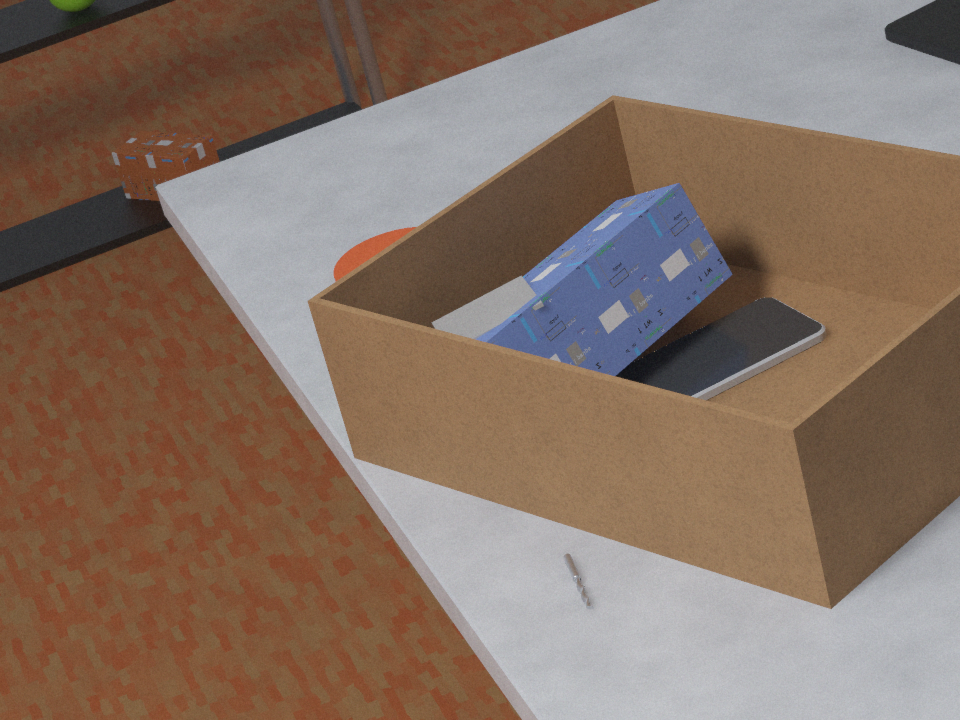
Q: distance from the tile located at (x=488, y=310) to pixel (x=614, y=658), in m?
A: 0.30 m
Q: Is pixel (x=614, y=658) located more distant from the camera compared to the phone located at (x=728, y=350)? Return a boolean.
A: false
Q: What's the distance to the tile located at (x=488, y=310) from the camera position, in m?
A: 1.87 m
Q: Estimate depth: pixel (x=904, y=29). Answer in m.
A: 2.27 m
